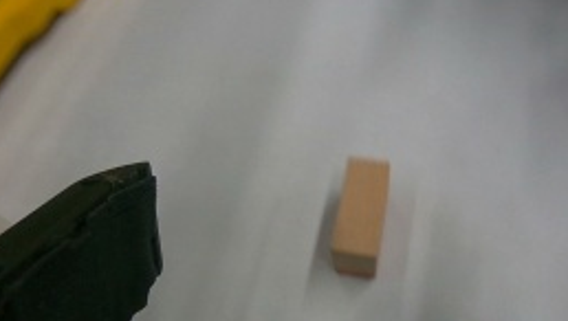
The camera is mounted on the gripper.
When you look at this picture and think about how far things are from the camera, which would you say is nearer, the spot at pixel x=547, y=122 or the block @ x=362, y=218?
The block @ x=362, y=218.
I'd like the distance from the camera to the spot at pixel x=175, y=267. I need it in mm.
181 millimetres.
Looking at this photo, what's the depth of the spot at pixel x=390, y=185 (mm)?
187 millimetres.
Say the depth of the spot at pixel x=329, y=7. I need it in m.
0.245 metres.
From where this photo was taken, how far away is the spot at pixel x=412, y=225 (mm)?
177 millimetres.
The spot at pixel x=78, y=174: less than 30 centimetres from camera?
Yes.
